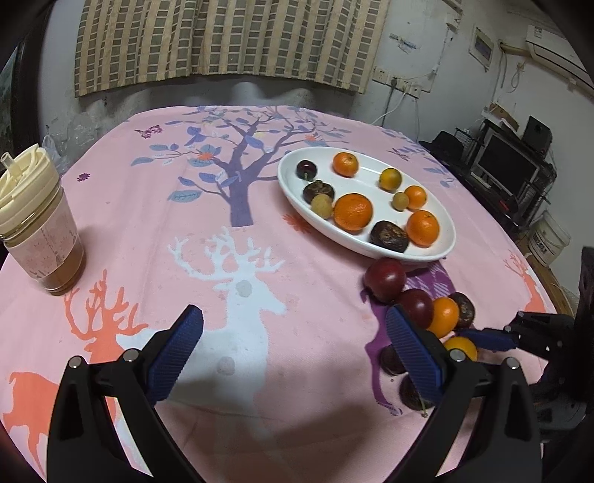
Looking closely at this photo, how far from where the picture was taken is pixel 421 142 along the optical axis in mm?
1120

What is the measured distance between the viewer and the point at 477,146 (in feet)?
3.500

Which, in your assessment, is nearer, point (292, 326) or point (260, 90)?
point (292, 326)

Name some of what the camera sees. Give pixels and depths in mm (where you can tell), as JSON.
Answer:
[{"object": "counter", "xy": [260, 372], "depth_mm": 136}, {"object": "dish", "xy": [290, 174]}]

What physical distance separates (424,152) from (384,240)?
1.827 feet

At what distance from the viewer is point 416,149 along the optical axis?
587 mm

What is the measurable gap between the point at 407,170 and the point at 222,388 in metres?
0.519

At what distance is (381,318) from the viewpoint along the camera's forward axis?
0.183 metres

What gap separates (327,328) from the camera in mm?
169

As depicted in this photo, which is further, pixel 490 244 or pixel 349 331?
pixel 490 244

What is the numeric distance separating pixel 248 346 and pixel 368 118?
1.269m

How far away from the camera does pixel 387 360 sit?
143 mm

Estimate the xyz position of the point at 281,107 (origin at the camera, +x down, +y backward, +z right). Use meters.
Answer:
(-0.390, -0.568, -0.034)

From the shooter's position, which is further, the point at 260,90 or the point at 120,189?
the point at 260,90

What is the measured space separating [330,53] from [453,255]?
892mm

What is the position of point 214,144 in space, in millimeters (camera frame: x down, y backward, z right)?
(-178, -360, -140)

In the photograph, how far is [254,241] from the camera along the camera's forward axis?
219 millimetres

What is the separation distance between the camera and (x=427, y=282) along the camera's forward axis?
0.222 metres
